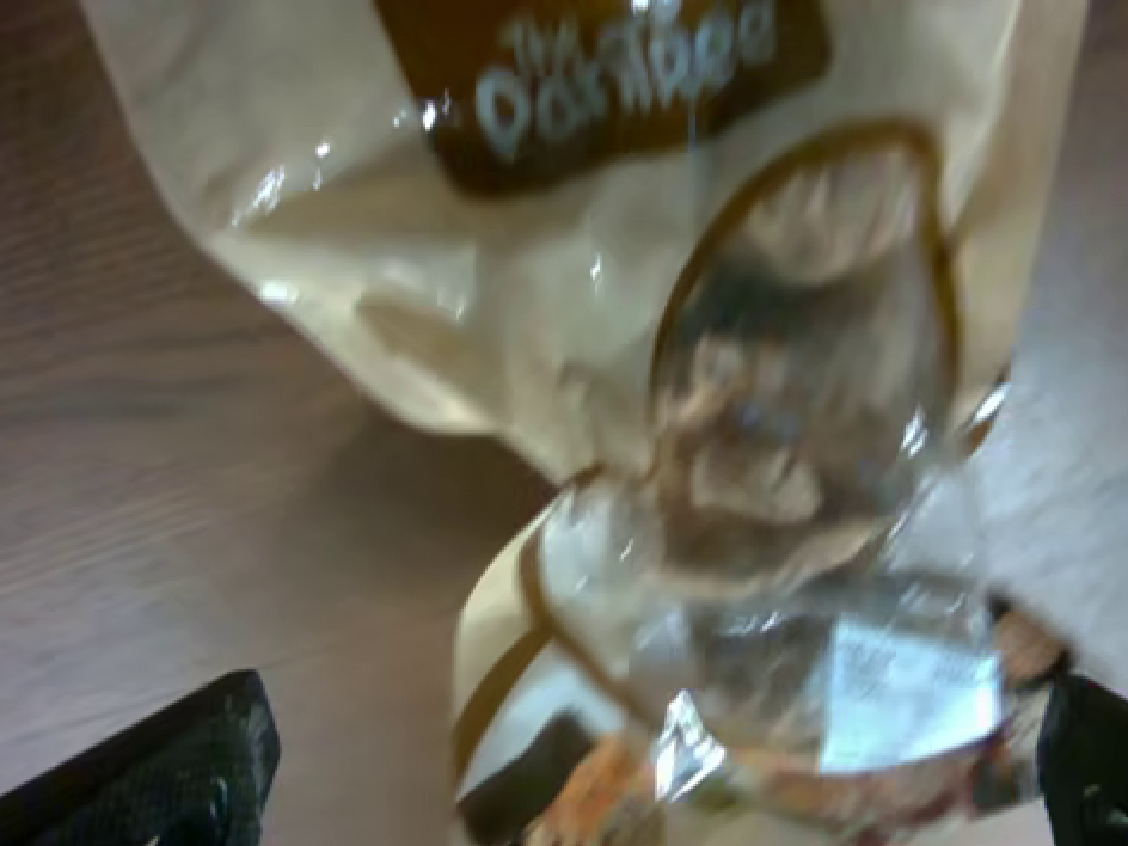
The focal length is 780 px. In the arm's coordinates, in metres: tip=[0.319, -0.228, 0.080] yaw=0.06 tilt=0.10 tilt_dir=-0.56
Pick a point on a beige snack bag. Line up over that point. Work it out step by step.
Beige snack bag: pixel (457, 170)
Going straight down, the gripper lands at: (640, 521)
Offset right in the picture ≈ -0.027 m
Offset up in the picture ≈ 0.055 m
Picture right, in the arm's axes = (cos(yaw), sin(yaw)) = (cos(0.06), sin(0.06)) = (0.998, 0.060)
Picture up, in the arm's axes = (-sin(yaw), cos(yaw)) = (-0.060, 0.998)
Move = offset right × picture right + offset up × picture up = -0.027 × (0.998, 0.060) + 0.055 × (-0.060, 0.998) = (-0.030, 0.053) m
Goal = tip + move = (0.319, -0.228) + (-0.030, 0.053) = (0.289, -0.175) m
Distance to move = √((-0.030)² + 0.053²) = 0.061 m
Already lined up (within 0.02 m)? 0.061 ≥ 0.02, so no
